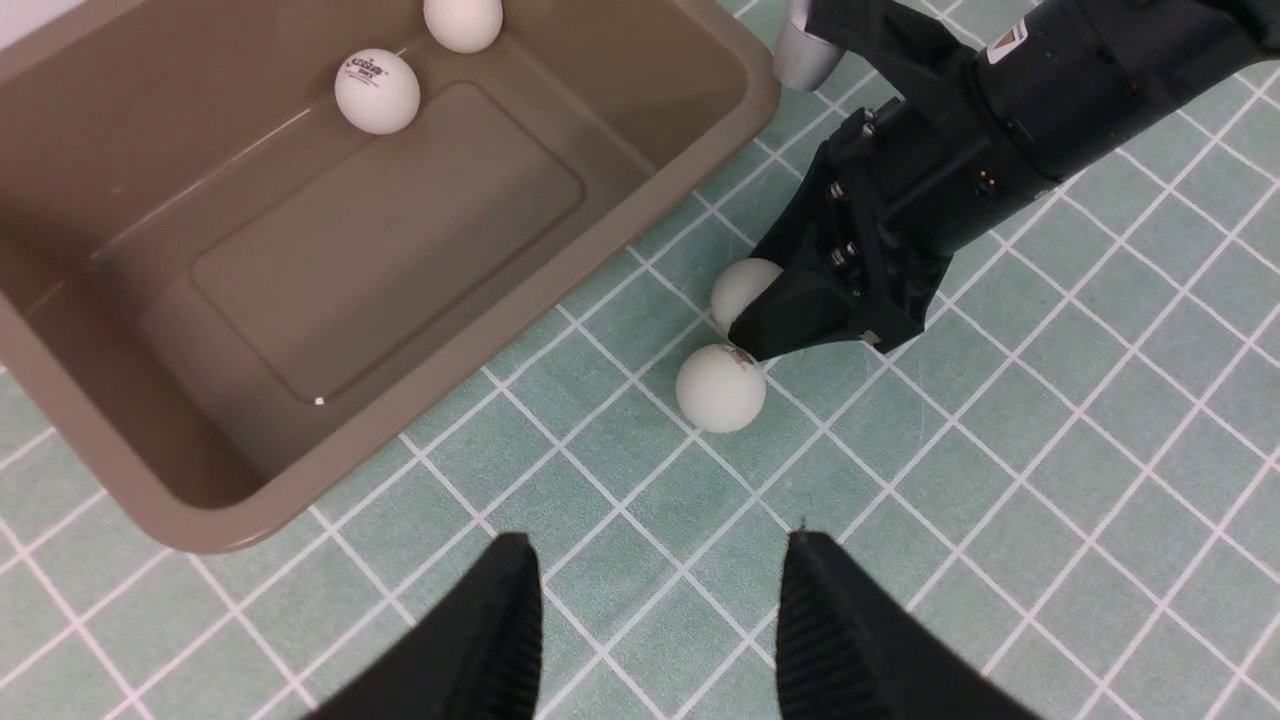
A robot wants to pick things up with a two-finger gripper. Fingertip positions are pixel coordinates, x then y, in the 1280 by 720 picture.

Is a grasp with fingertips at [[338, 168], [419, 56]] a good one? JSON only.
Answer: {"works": true}

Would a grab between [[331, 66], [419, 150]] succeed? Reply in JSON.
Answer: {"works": false, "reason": "blocked"}

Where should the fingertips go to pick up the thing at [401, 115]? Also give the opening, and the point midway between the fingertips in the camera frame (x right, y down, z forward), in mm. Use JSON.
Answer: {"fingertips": [[322, 125], [442, 98]], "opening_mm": 60, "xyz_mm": [-129, -129, 448]}

